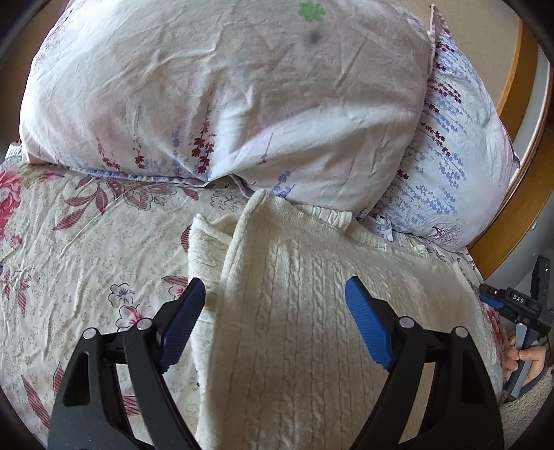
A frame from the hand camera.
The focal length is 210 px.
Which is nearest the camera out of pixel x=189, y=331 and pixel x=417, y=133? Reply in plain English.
Going with pixel x=189, y=331.
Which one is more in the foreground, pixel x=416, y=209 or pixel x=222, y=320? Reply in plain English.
The closer one is pixel x=222, y=320.
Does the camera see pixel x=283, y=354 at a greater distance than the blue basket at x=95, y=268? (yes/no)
This photo doesn't show any blue basket.
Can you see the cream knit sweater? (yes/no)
Yes
